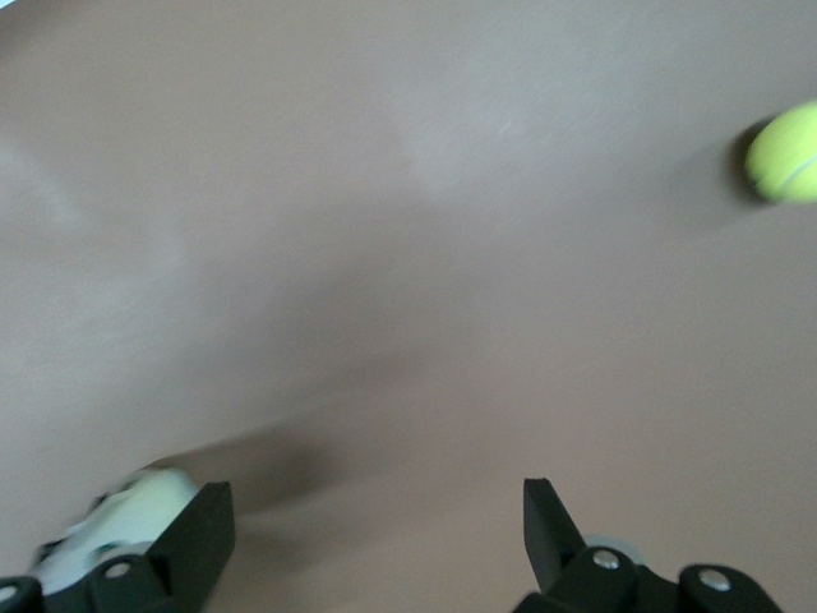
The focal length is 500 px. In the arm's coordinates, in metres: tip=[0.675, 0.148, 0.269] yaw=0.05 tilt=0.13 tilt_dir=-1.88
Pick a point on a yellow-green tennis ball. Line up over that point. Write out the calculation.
Yellow-green tennis ball: pixel (781, 158)
Going straight down, the gripper lands at: (409, 304)
Gap right in the image ≈ 0.272 m
Gap up in the image ≈ 0.117 m
Image right, in the arm's axes = (cos(yaw), sin(yaw)) = (cos(0.05), sin(0.05)) = (0.999, 0.050)
Image up, in the arm's axes = (-sin(yaw), cos(yaw)) = (-0.050, 0.999)
Move = gap right * image right + gap up * image up = 0.272 * (0.999, 0.050) + 0.117 * (-0.050, 0.999) = (0.266, 0.130) m
Target = tip + move = (0.675, 0.148) + (0.266, 0.130) = (0.941, 0.278) m
Distance to move = sqrt(0.266^2 + 0.130^2) = 0.296 m
Lined up before moving (within 0.02 m)? 0.296 >= 0.02, so no
